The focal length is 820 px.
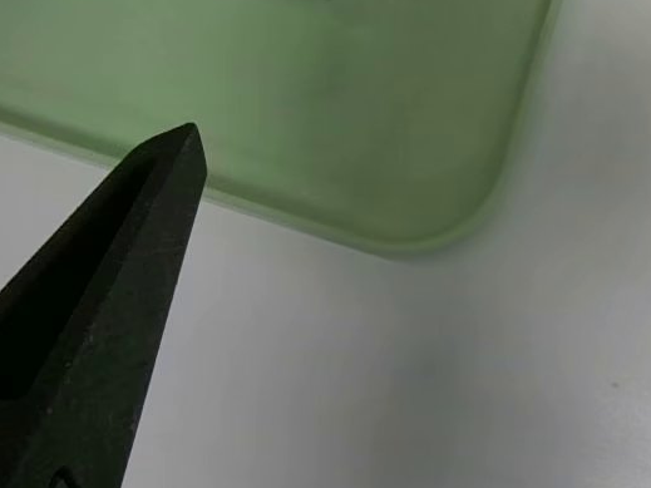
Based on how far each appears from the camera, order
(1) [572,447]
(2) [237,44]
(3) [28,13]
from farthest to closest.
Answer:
(3) [28,13], (2) [237,44], (1) [572,447]

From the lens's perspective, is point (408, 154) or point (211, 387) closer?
point (408, 154)

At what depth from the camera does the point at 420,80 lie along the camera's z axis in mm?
254

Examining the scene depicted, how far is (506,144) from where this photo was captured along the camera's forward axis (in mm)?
246

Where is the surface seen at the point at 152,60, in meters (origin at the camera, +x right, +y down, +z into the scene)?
(-0.057, -0.062, 0.282)

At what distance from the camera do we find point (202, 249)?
279mm

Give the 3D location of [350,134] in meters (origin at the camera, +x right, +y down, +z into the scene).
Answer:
(0.009, -0.035, 0.261)

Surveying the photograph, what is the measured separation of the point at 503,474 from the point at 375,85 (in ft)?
0.417

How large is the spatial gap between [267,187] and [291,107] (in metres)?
0.027

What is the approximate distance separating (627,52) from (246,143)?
0.125 m

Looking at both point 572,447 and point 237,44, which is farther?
point 237,44

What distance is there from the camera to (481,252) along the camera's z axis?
25.0cm

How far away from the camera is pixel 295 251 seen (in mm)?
268

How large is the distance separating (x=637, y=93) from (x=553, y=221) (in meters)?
0.047

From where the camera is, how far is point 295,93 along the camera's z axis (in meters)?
0.267

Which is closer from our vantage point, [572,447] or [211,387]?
[572,447]

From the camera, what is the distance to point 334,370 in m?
0.264

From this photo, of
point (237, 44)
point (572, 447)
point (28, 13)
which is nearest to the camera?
point (572, 447)

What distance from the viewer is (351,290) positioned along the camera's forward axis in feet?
0.861

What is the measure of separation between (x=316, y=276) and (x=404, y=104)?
0.062 metres

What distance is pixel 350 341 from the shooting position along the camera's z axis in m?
0.263

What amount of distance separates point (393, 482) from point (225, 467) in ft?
0.183

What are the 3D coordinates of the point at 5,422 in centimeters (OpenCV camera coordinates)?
(-2.8, 1.6, 7.9)
